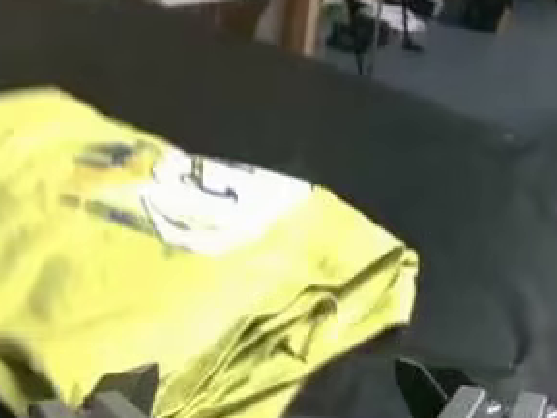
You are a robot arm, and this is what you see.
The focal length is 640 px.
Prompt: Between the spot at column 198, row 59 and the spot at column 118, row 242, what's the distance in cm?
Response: Best guess: 39.3 centimeters.

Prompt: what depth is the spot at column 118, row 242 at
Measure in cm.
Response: 27.1 centimeters.

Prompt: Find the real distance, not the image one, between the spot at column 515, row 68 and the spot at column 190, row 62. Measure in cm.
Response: They're about 385.7 centimeters apart.

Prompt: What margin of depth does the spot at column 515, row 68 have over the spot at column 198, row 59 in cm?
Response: 343.6 centimeters farther.

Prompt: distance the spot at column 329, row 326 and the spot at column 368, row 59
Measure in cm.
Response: approx 359.6 centimeters

